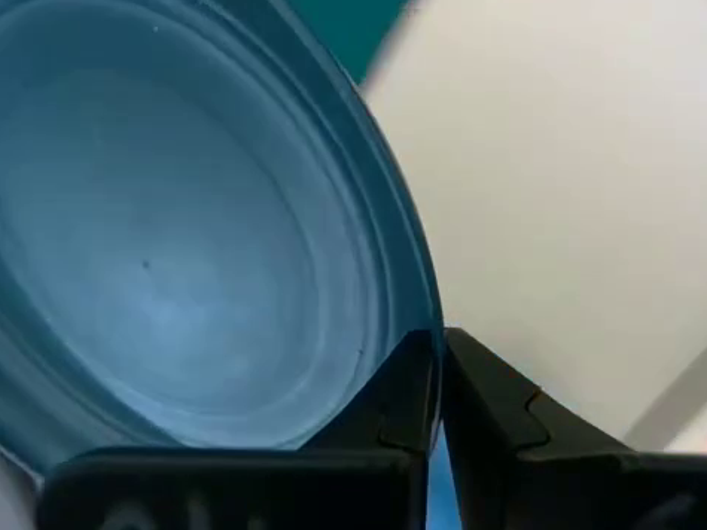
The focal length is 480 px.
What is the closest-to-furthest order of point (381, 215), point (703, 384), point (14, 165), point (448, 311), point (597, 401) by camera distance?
point (381, 215), point (14, 165), point (703, 384), point (597, 401), point (448, 311)

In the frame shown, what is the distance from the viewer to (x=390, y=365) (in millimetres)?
83

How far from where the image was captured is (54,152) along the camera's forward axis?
0.131 metres

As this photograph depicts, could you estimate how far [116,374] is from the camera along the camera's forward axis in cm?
15.1

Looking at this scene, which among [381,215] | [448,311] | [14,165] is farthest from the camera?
[448,311]

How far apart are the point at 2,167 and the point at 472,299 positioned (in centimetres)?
23.9

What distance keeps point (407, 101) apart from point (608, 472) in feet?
1.007

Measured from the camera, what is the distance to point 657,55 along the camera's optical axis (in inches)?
10.01

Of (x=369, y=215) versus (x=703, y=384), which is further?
(x=703, y=384)

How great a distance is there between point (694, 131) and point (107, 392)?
0.295 metres

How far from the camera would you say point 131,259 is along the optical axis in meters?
0.139

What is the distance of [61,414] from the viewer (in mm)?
153

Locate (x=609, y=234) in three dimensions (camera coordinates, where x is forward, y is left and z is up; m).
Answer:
(0.263, -0.143, 0.017)

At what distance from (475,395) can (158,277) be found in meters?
0.101

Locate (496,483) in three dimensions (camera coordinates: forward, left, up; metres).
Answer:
(0.061, -0.018, -0.028)

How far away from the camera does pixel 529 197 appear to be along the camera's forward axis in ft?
0.926

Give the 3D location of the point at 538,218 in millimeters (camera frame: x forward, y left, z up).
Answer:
(280, -109, 28)

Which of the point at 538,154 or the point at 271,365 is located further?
the point at 538,154

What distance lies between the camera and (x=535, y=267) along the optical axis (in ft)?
0.917

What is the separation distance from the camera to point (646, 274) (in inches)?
10.01

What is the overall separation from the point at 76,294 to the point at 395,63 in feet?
0.826

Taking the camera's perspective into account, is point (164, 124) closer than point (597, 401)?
Yes

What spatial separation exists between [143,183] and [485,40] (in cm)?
24.6
